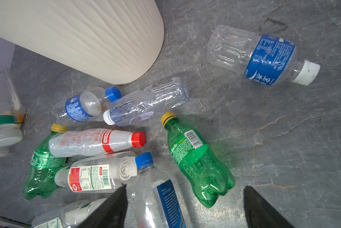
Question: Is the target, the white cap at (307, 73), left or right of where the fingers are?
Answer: The answer is right.

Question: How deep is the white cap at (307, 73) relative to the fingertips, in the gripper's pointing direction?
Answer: 13.4 centimetres ahead.

